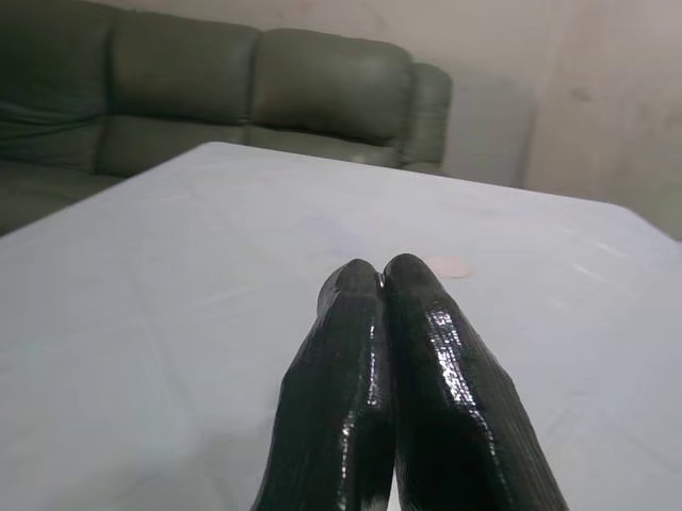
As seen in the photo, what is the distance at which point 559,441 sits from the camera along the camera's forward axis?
24.4 centimetres

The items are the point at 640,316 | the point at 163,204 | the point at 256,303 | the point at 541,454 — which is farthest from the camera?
the point at 163,204

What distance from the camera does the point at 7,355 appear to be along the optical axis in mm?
244

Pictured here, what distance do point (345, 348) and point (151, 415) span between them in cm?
19.7

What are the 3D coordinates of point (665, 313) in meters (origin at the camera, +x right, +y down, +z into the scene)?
(0.307, 0.056, 0.409)

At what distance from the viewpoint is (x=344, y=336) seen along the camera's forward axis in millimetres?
67

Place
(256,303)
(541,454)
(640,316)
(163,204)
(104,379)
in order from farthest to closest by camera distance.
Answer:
(163,204) → (640,316) → (256,303) → (104,379) → (541,454)

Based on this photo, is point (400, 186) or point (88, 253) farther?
point (400, 186)

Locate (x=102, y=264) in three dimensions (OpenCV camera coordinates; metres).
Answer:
(-0.193, 0.008, 0.347)

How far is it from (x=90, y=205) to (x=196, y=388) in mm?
301

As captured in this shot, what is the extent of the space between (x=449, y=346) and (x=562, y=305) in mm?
378

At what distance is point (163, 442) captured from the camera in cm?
20.8

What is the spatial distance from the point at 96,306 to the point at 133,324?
0.035m

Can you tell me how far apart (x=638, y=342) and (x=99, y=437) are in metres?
0.389

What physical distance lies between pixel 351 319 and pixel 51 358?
9.76 inches

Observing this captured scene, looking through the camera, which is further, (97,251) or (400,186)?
(400,186)

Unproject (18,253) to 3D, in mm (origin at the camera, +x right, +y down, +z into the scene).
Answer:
(-258, 0, 343)

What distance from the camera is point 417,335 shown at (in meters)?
0.069

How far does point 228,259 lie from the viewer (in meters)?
0.383

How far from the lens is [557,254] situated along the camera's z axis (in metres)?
0.511

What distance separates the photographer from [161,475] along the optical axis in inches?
7.58

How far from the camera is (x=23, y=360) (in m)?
0.241

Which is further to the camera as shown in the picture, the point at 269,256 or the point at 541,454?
the point at 269,256
